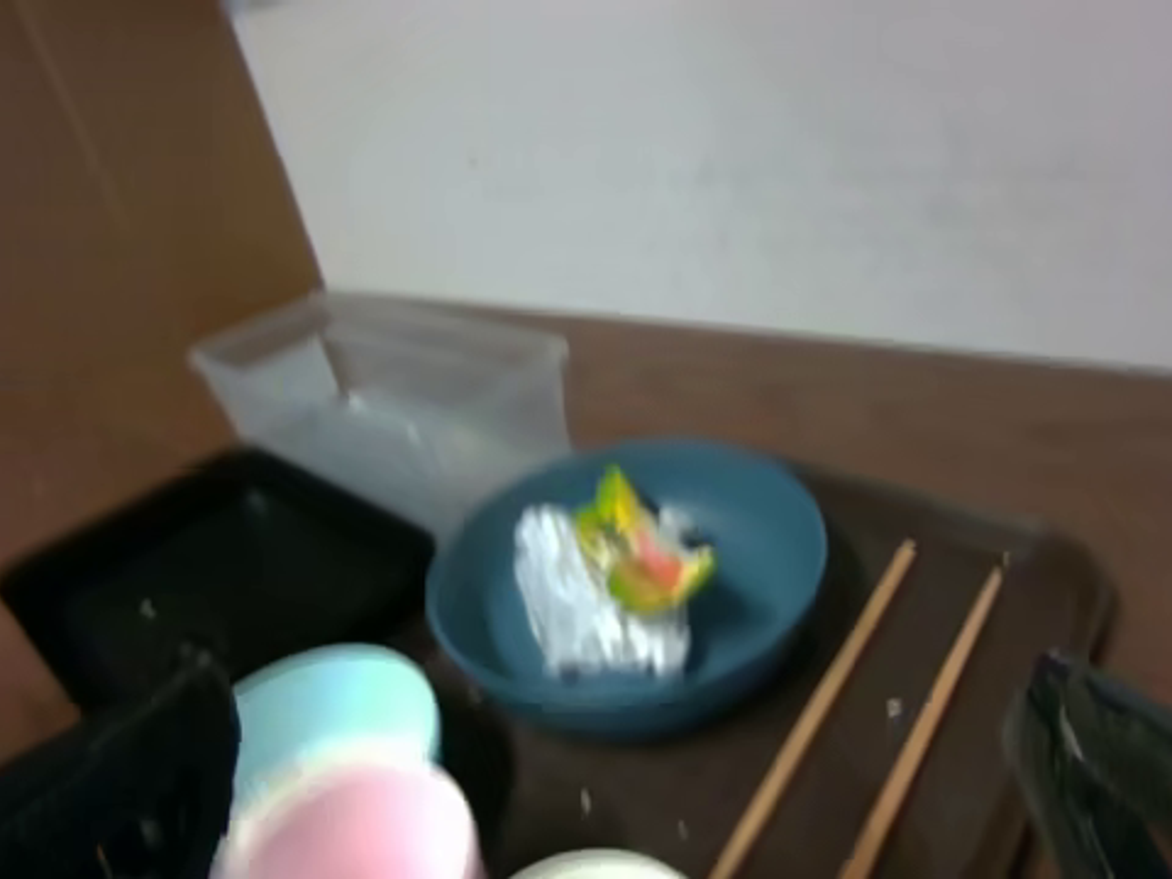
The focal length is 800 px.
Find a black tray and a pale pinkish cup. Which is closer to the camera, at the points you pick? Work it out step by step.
Black tray: at (247, 565), depth ≈ 53.0 cm
Pale pinkish cup: at (372, 821), depth ≈ 25.5 cm
Comparison: 25.5 < 53.0
Closer to the camera: pale pinkish cup
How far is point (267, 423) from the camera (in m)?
0.572
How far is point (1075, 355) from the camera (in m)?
0.571
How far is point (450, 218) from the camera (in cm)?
88.8
